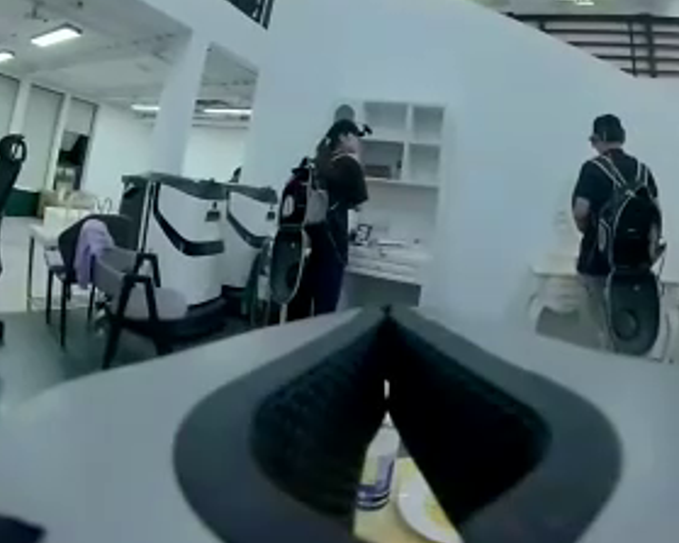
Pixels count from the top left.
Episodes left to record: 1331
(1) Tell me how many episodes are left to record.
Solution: There are 1331 episodes left to record.
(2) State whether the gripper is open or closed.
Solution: Its tips are nearly closed
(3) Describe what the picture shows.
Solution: A gripper's dark jaws fill the foreground over a partly visible plate, while people wearing backpacks stand near white furniture in a bright room with chairs.
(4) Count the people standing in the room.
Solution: Two people
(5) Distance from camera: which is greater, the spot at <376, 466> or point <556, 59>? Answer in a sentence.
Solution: In this photo, of the spot at <376, 466> and point <556, 59>, the more distant one is point <556, 59>.
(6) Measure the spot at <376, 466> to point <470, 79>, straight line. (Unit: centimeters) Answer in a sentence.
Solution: A string stretched from the spot at <376, 466> to point <470, 79> would measure 287 cm.
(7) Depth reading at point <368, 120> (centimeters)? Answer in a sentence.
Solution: Point <368, 120> appears at a camera distance of 281 cm.
